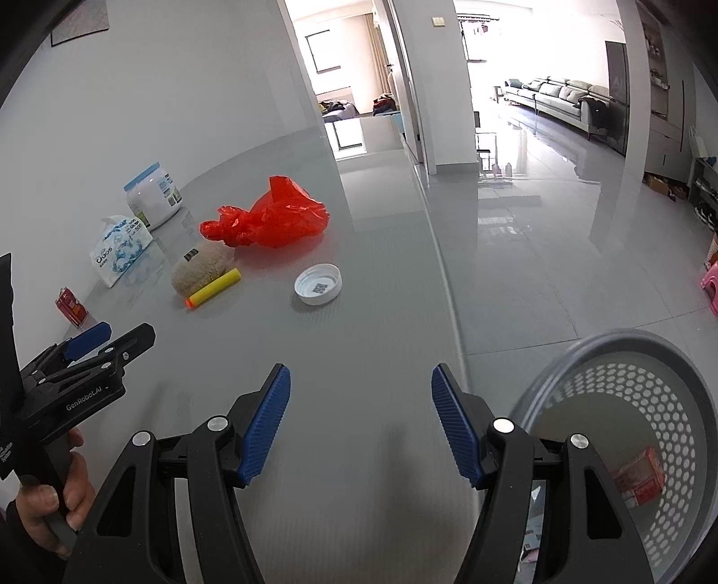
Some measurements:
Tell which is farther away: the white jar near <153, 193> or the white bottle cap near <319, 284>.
The white jar.

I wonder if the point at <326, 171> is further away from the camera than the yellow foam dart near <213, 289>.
Yep.

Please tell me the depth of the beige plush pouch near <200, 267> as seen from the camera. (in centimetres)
26.4 centimetres.

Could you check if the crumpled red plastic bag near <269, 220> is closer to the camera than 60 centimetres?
Yep.

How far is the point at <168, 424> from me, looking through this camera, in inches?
7.0 inches.

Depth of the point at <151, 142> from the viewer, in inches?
28.3 inches.

